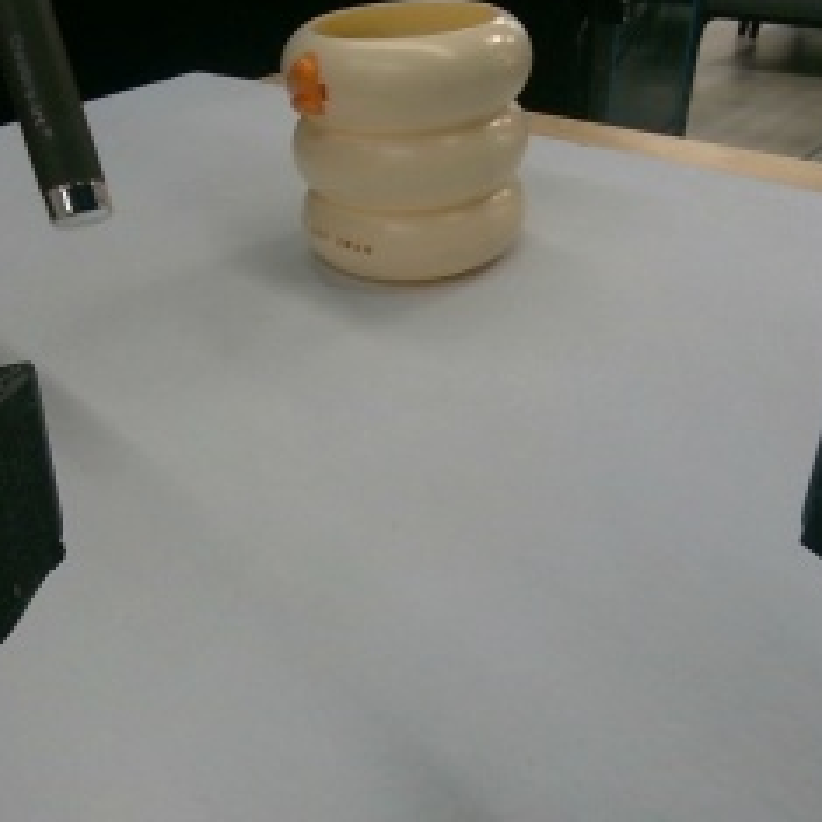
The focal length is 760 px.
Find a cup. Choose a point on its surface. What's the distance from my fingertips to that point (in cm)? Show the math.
Where the fingertips would meet: at (436, 446), depth ≈ 11.2 cm
Cup: at (407, 71), depth ≈ 27.6 cm
Ahead = object depth - fingertip depth = 27.6 - 11.2 = 16.4 cm
Right of the fingertips ≈ 0.2 cm
Down from the fingertips ≈ -12.7 cm
Straight-line distance = √(ahead² + right² + down²) = √(16.4² + 0.2² + (-12.7)²) = 20.7 cm
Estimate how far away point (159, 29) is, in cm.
95.5
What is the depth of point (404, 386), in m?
0.27
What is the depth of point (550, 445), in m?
0.24
